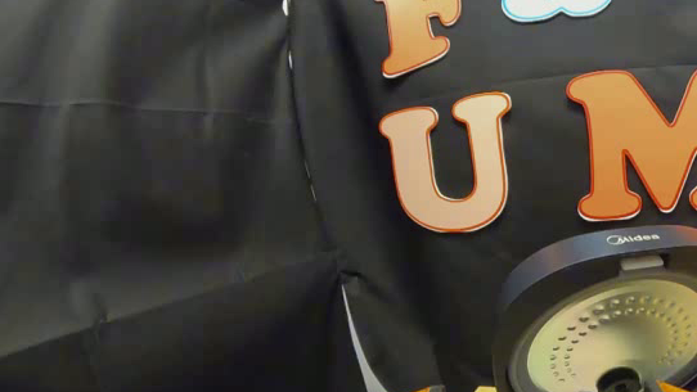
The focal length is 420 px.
Quick one: depth of the surface at column 252, row 36 (cm)? Just the number.
Answer: 101.8
camera to the surface at column 511, row 372 distance pls
I need it in cm. Just the number.
Answer: 30.1
distance from camera to the surface at column 648, row 117 (cm)? Just the number.
Answer: 54.7
How much extra depth does the surface at column 413, row 261 have over the surface at column 543, row 199 (cm)? Just the number.
Answer: 27.9
Do you think the surface at column 198, row 300 or the surface at column 629, row 190 is closer to the camera?
Answer: surface at column 629, row 190
Checking: how far is the surface at column 629, row 190 from the surface at column 252, row 36 (cm)? Just the number.
Answer: 99.2
how far away is the surface at column 198, row 300 from the surface at column 648, row 117
I need it in cm. Just the number.
Answer: 89.9
